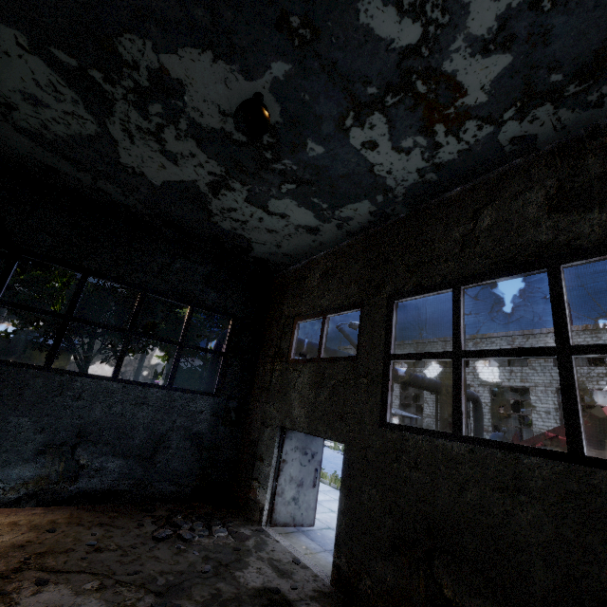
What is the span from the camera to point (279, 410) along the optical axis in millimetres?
7879

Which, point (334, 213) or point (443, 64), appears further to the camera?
point (334, 213)

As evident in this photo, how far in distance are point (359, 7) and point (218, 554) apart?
8368mm

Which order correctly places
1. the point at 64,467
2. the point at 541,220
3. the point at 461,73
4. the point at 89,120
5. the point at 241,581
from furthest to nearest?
the point at 64,467 → the point at 89,120 → the point at 241,581 → the point at 541,220 → the point at 461,73

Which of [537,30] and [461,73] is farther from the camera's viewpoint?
[461,73]

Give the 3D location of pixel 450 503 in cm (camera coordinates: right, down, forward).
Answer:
(196, 266, 405)

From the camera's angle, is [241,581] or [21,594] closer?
[21,594]

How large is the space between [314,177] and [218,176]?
2007 millimetres

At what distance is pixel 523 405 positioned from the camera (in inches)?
1487

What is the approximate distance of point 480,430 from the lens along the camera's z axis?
1878 centimetres

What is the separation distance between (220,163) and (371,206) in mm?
3150

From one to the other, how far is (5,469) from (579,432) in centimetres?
949

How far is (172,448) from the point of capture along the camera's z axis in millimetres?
7801

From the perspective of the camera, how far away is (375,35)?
353cm

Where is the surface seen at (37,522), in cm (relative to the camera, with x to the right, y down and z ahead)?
(-492, 404, 561)

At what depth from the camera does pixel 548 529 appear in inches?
127

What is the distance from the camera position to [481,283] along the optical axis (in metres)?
4.70

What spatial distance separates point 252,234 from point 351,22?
5.34 m

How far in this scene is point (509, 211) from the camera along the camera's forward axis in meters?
4.63

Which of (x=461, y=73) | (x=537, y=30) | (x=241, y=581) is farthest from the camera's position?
(x=241, y=581)

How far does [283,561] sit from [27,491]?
5310 millimetres

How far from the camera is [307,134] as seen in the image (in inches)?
195

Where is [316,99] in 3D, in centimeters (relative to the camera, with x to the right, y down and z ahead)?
(18, -294, 436)
